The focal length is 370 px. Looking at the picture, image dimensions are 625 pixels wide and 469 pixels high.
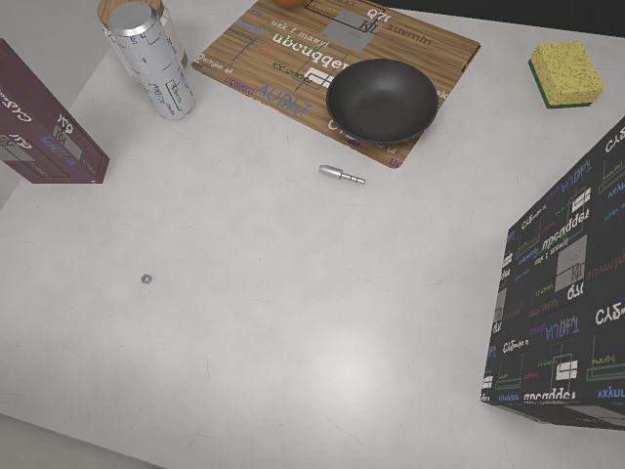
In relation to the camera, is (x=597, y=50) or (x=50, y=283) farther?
(x=597, y=50)

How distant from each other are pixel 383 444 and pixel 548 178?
1.160 ft

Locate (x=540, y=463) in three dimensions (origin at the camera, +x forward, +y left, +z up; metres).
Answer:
(0.328, -0.200, -0.201)

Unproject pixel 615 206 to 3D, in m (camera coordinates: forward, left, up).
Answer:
(0.233, -0.189, 0.017)

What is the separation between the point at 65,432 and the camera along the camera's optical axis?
0.354 meters

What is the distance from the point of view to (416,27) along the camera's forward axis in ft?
1.844

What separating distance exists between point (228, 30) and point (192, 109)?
0.163 metres

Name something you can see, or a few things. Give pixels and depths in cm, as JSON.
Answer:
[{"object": "plug", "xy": [338, 174], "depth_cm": 44.7}, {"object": "bowl", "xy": [382, 102], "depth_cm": 49.9}, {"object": "sponge", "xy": [564, 75], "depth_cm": 47.2}, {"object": "can", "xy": [151, 59], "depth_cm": 41.7}]

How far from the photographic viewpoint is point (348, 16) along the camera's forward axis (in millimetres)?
579

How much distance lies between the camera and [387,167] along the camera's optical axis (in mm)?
462

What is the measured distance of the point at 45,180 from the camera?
0.465 metres

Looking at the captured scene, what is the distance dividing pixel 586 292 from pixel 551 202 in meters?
0.120

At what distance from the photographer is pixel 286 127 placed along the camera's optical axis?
1.624 ft

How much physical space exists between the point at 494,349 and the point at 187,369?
299mm

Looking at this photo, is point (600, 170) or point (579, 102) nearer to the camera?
point (600, 170)

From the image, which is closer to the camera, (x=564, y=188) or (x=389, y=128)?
(x=564, y=188)

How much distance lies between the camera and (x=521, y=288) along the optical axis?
334 mm

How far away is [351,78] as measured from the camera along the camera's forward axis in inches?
19.46
